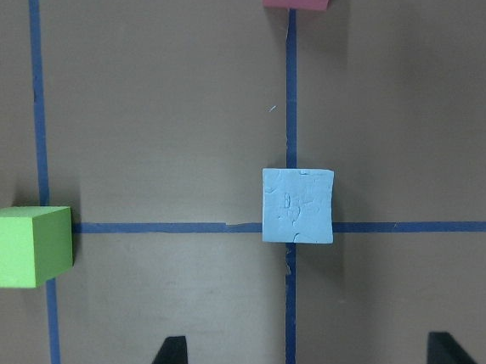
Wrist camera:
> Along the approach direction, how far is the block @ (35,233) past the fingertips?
0.172 m
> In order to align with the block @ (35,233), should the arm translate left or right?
left
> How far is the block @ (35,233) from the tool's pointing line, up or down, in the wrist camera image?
up 0.011 m
